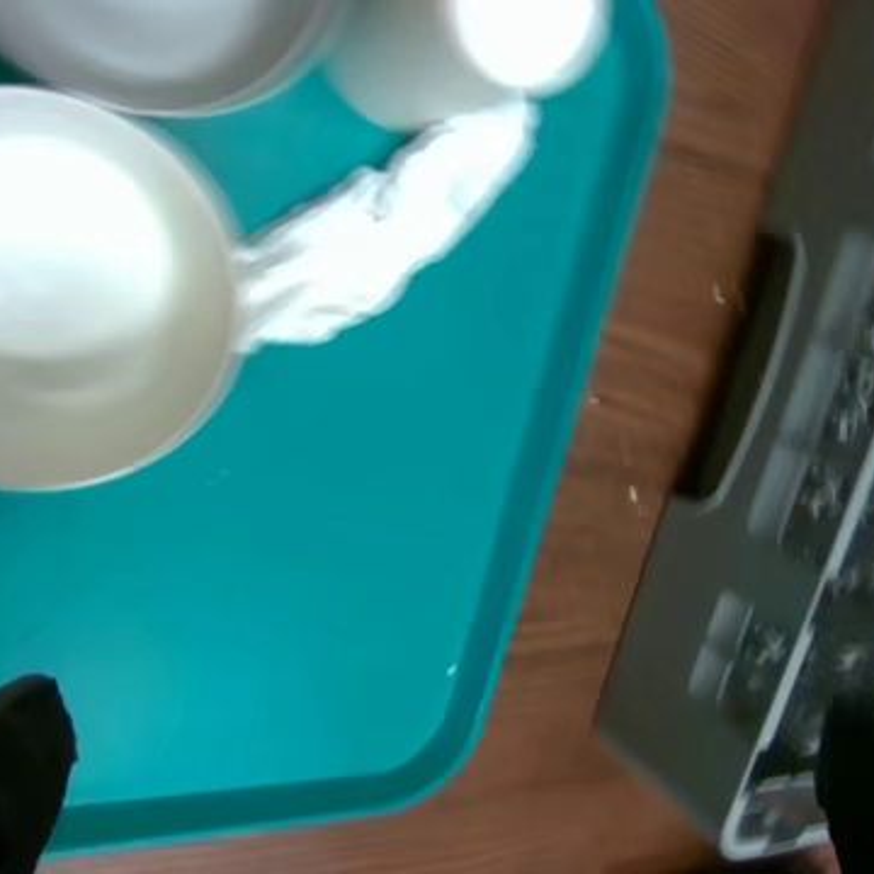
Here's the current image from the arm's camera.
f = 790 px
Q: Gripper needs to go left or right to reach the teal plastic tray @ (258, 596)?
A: left
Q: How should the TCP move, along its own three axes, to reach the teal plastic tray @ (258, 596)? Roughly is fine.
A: left: 8 centimetres, down: 14 centimetres, forward: 21 centimetres
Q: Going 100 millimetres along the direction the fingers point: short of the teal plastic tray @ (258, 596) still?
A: yes
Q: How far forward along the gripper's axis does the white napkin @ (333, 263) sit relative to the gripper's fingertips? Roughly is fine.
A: 23 centimetres
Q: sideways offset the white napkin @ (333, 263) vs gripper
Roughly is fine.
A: left: 4 centimetres
